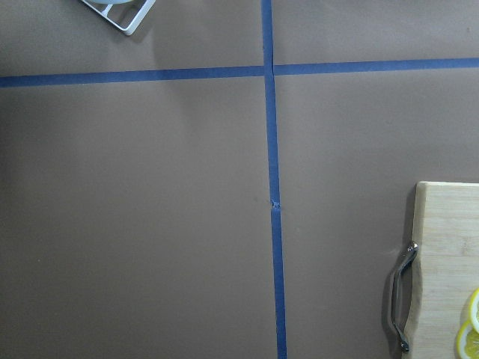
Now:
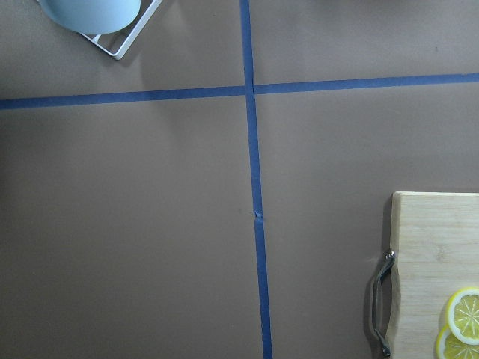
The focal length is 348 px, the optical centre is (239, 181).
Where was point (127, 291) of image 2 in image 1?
[137, 281]
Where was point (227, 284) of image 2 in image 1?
[241, 275]
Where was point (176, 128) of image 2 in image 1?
[190, 110]
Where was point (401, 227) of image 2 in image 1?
[425, 219]
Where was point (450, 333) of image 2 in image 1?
[472, 329]
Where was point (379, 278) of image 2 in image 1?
[399, 271]
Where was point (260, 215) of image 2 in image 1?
[277, 203]
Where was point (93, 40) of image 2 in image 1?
[102, 12]
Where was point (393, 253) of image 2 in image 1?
[415, 245]
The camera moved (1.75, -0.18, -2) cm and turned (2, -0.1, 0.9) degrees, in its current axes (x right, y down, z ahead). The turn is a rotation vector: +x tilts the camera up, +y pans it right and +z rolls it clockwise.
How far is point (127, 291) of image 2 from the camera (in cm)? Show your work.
Match in image 1: (137, 281)
Lens distortion: small
Without the rotation = (137, 281) rotated by (-2, 0.1, -0.9) degrees = (138, 296)
Shift in x = 138 − 127 = 11 px
Pixels from centre = 138 − 239 = -101 px
Depth = (focal length × move right − pixels from centre × move ahead) / shift = (348 × 1.75 − (-101) × (-2)) / 11 = (609 − 202) / 11 = 407 / 11 = 37.0 cm
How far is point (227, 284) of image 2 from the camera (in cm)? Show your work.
Match in image 1: (241, 275)
Lens distortion: small
Without the rotation = (241, 275) rotated by (-2, 0.1, -0.9) degrees = (243, 288)
Shift in x = 243 − 227 = 16 px
Pixels from centre = 243 − 239 = 4 px
Depth = (focal length × move right − pixels from centre × move ahead) / shift = (348 × 1.75 − 4 × (-2)) / 16 = (609 − (-8)) / 16 = 617 / 16 = 38.6 cm
